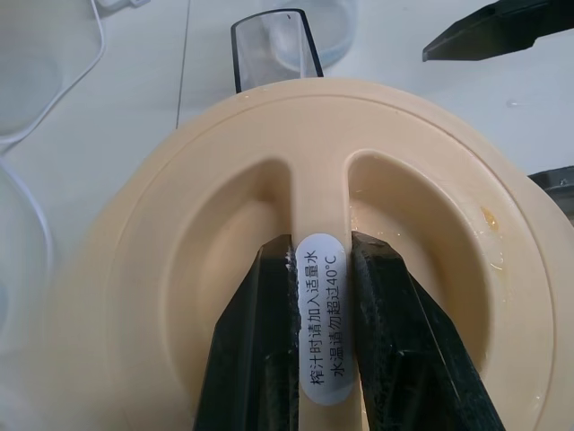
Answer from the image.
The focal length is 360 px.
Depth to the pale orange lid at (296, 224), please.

9.6 centimeters

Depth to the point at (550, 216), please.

9.7 centimeters

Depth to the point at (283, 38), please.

33.2 centimeters

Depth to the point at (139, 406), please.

8.1 centimeters

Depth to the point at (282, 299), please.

6.8 centimeters

